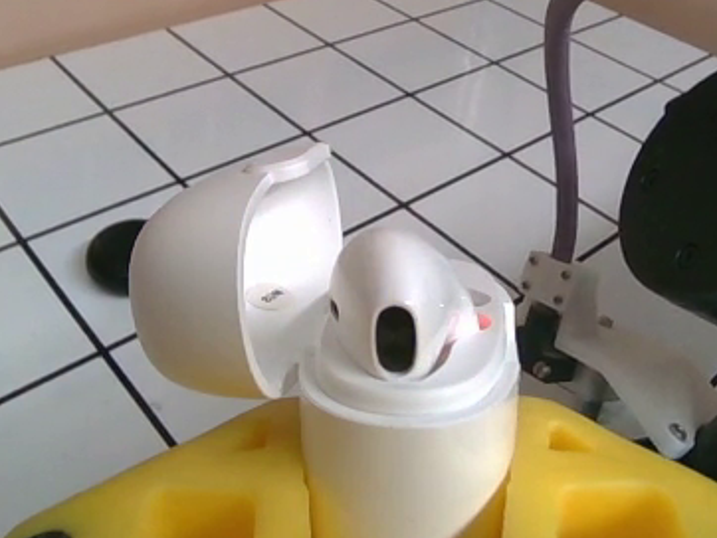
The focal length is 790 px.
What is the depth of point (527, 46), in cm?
70.3
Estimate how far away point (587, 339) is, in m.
0.258
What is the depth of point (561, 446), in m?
0.080
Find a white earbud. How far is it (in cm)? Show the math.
Location: (399, 299)
Opposite edges: (342, 252), (443, 352)
Span in the image = sqrt((443 - 342)**2 + (352 - 252)**2) = 142 px
Actual span ~ 1.3 cm
Depth = focal length * actual span / span in the image = 790 * 1.3 / 142 = 7.2 cm
